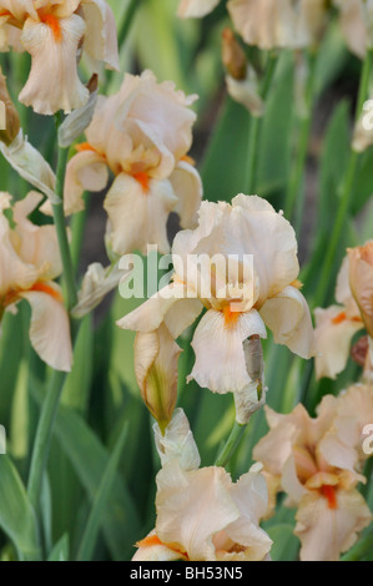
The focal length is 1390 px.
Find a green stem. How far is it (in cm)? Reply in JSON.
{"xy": [58, 377], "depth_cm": 88.0}
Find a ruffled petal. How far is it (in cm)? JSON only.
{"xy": [193, 508], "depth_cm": 74.0}
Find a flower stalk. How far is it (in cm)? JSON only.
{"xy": [301, 150], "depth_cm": 116.5}
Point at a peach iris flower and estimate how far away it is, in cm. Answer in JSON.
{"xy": [231, 289], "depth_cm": 72.7}
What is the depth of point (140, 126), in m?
0.866
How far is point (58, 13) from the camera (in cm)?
79.7
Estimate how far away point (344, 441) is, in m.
0.857
